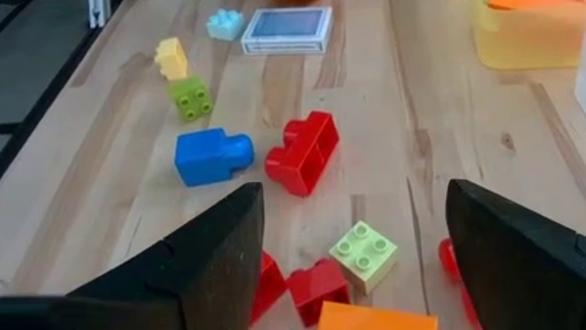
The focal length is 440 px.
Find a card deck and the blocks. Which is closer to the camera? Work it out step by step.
Card deck: pixel (286, 29), depth: about 48.8 cm
Blocks: pixel (301, 151), depth: about 33.1 cm
Comparison: 33.1 < 48.8
Answer: blocks
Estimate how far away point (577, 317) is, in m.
0.06
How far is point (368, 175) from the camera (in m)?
0.35
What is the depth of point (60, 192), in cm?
37.6
